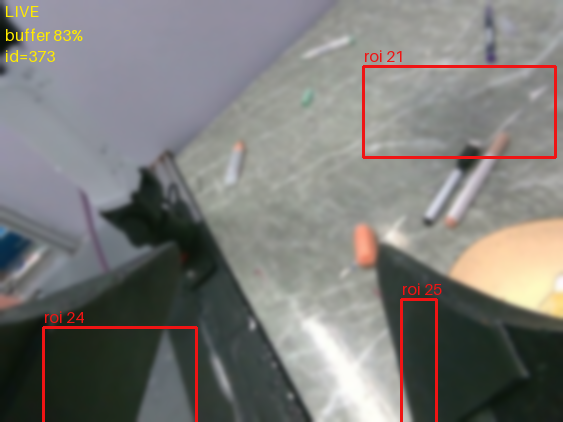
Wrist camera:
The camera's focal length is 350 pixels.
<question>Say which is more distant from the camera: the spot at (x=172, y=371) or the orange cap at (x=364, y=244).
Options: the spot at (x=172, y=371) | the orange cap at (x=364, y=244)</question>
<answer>the spot at (x=172, y=371)</answer>
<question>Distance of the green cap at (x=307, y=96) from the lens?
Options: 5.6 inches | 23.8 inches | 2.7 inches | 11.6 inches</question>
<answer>23.8 inches</answer>
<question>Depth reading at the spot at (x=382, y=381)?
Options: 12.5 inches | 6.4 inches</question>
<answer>12.5 inches</answer>
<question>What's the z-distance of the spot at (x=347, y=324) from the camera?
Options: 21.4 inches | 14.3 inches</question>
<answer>14.3 inches</answer>
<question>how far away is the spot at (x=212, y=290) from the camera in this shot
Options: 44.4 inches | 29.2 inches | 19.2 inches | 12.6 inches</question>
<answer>19.2 inches</answer>
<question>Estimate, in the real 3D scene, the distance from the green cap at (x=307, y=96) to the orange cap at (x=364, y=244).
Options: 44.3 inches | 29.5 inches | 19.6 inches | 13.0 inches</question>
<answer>13.0 inches</answer>
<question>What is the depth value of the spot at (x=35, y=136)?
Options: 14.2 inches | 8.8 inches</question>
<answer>14.2 inches</answer>
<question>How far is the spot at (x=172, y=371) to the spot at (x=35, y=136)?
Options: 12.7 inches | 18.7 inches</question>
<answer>12.7 inches</answer>
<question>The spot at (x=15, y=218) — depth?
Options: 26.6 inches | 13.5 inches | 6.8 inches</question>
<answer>26.6 inches</answer>
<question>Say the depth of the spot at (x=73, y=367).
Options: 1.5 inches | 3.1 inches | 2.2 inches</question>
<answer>3.1 inches</answer>
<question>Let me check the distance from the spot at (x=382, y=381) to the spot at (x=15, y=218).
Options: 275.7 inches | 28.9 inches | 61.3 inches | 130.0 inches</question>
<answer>28.9 inches</answer>
